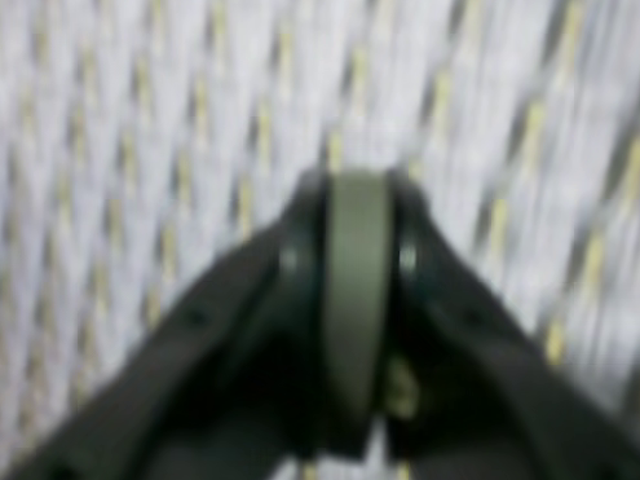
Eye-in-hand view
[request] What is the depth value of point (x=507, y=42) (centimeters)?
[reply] 18.2 centimeters
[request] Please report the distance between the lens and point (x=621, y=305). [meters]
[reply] 0.175 meters
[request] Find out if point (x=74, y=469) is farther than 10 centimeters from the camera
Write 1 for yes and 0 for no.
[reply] 0
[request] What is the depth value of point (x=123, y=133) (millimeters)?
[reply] 256 millimeters
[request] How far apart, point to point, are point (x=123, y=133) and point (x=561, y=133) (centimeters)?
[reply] 15.4 centimeters
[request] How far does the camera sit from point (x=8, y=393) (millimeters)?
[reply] 312 millimeters
